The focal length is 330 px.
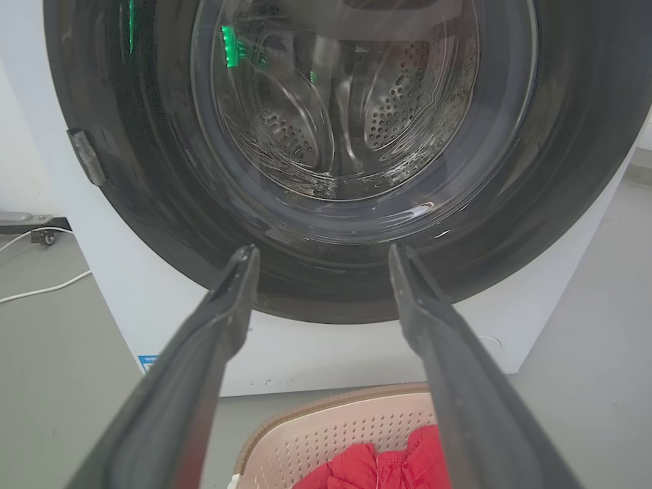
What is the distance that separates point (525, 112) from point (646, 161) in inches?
60.97

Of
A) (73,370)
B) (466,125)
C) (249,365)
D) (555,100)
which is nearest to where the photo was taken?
(555,100)

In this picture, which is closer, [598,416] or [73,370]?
[598,416]

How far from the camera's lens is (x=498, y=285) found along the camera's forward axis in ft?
1.452

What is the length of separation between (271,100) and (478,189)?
9.33 inches

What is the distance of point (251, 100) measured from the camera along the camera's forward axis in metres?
0.330

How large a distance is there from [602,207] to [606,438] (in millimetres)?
400

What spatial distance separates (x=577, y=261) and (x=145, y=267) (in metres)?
0.545

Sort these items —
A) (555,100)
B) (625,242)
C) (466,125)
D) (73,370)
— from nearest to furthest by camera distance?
(555,100)
(466,125)
(73,370)
(625,242)

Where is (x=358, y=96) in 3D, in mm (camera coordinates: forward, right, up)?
(356, 36, 161)

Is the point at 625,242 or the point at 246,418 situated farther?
the point at 625,242

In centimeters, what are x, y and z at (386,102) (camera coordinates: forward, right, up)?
(36.2, 6.7, 15.8)

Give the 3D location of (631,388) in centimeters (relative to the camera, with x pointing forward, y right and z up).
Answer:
(58.0, 56.1, -26.5)

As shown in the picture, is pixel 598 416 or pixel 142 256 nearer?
pixel 142 256

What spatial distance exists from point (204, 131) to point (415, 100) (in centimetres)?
22.5

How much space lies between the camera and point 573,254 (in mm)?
422

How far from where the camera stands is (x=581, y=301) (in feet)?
2.483

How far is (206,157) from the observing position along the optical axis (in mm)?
320

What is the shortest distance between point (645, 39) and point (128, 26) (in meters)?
0.401

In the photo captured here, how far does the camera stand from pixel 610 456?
0.492 meters

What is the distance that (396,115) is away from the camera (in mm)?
371

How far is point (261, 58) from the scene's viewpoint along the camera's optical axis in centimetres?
31.3

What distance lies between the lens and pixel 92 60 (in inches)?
9.44
